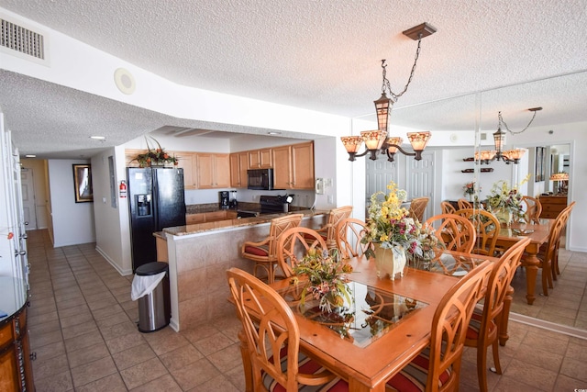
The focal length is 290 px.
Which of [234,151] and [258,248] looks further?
[234,151]

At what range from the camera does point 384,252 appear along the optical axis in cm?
205

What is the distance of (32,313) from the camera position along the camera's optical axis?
11.1 ft

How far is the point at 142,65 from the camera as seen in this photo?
2170 millimetres

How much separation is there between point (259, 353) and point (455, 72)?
259 cm

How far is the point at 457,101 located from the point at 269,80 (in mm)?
2193

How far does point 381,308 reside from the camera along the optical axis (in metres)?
1.62

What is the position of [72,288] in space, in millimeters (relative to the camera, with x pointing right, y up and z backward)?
(-3086, -1296, -4113)

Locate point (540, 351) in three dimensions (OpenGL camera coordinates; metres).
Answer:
(2.01, -1.26, -2.39)

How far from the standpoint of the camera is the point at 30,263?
17.7 feet

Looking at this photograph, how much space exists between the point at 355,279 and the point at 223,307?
1.69 m

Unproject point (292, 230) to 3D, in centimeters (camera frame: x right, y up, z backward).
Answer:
(-1, -27, -229)

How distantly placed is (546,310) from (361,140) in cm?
251

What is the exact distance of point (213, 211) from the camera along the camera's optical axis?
5875mm

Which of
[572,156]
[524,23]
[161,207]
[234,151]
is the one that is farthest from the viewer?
[234,151]

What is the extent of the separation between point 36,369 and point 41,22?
100 inches

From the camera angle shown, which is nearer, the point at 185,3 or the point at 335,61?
the point at 185,3

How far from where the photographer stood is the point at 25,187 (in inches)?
338

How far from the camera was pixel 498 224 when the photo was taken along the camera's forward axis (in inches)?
115

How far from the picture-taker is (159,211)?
475 centimetres

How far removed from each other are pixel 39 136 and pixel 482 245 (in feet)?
16.9

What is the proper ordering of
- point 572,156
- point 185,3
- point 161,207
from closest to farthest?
point 185,3
point 572,156
point 161,207

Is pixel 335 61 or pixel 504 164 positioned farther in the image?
pixel 504 164
